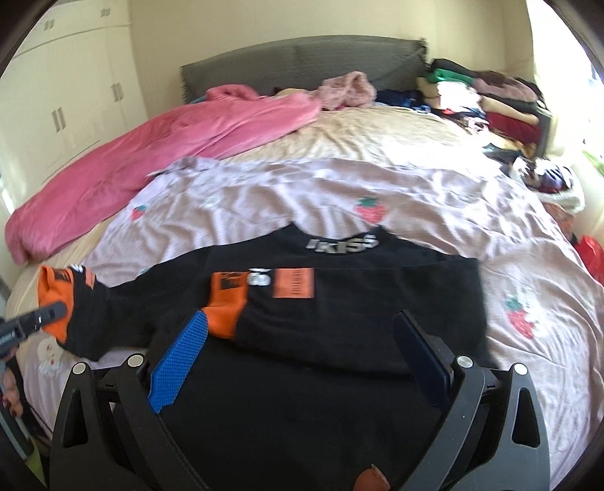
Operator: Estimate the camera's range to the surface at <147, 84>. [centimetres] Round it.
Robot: About 169 centimetres.
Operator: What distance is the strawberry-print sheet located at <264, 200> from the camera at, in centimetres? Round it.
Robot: The camera is 42 centimetres from the strawberry-print sheet located at <264, 200>.
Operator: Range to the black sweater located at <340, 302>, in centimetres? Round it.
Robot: It's roughly 25 centimetres from the lens.
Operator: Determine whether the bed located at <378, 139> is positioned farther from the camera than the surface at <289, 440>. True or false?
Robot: true
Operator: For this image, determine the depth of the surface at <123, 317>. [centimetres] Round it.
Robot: Approximately 25 centimetres.
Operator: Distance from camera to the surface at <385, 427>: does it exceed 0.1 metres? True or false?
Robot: true
